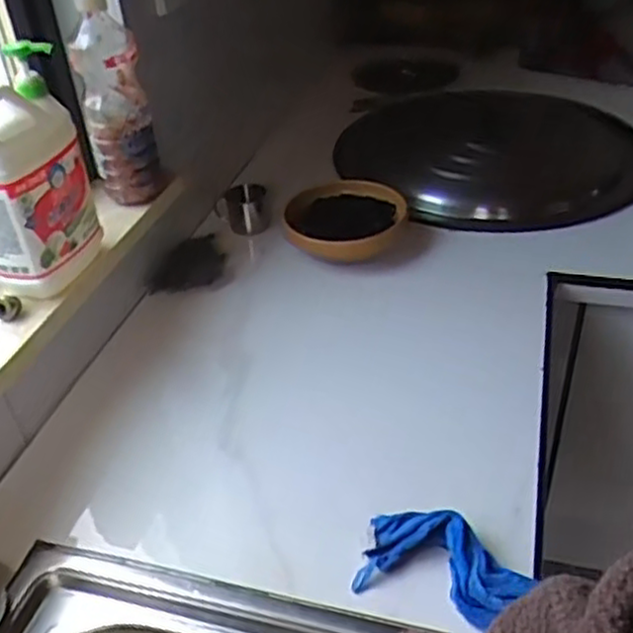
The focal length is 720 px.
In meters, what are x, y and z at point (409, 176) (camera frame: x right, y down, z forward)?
(0.166, -0.249, 1.277)

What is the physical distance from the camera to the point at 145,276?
42.51 inches

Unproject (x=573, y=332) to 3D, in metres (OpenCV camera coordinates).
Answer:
(0.415, 0.026, 1.167)

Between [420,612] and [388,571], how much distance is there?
49 millimetres

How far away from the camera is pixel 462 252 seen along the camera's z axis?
115.2cm

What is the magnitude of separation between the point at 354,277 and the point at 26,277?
1.651ft

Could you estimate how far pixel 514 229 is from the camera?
118.8 cm

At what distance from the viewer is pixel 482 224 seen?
1218mm

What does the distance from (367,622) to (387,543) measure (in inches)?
2.99

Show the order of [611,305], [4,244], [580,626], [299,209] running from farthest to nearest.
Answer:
[299,209] > [611,305] > [4,244] > [580,626]

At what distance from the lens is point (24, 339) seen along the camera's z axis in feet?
2.77

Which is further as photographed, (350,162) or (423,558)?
(350,162)

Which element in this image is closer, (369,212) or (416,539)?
(416,539)

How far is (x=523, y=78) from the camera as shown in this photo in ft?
5.43

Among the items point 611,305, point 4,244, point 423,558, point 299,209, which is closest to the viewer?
point 423,558

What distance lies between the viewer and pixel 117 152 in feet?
3.20

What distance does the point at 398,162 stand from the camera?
128.7 centimetres

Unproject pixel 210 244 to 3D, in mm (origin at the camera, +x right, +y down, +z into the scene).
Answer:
(-169, -114, 1140)

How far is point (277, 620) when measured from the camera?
689 millimetres

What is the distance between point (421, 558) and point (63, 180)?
57.4 centimetres

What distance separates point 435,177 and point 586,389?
457 mm

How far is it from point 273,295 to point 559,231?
0.47 metres

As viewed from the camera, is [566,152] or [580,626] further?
[566,152]
